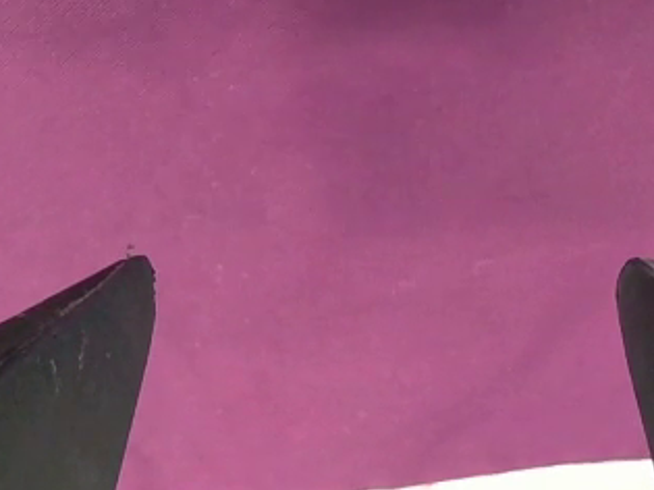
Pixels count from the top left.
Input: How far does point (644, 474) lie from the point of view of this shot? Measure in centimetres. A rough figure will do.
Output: 31
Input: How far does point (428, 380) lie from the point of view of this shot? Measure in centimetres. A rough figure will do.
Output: 26
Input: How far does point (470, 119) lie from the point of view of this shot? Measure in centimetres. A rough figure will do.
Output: 19
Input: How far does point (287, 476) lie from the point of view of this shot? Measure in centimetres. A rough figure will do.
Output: 31
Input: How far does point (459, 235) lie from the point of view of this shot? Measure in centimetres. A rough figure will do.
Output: 22
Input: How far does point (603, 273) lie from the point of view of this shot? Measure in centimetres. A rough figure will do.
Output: 22
